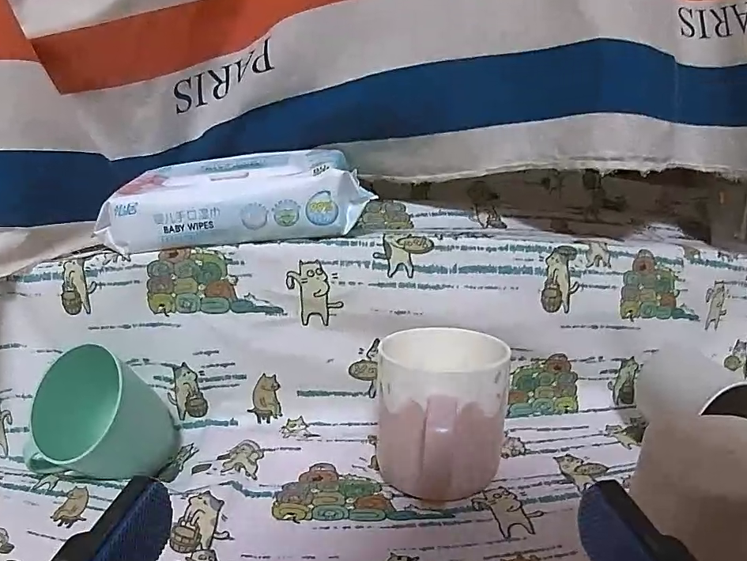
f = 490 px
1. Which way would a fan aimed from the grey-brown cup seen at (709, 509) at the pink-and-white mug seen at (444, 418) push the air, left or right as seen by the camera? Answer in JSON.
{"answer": "left"}
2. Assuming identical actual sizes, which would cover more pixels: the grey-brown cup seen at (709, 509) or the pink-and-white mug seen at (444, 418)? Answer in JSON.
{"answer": "the grey-brown cup"}
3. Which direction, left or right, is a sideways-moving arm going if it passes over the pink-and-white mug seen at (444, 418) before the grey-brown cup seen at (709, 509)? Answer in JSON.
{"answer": "right"}
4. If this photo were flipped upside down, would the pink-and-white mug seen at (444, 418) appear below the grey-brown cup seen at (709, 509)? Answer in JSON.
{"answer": "yes"}
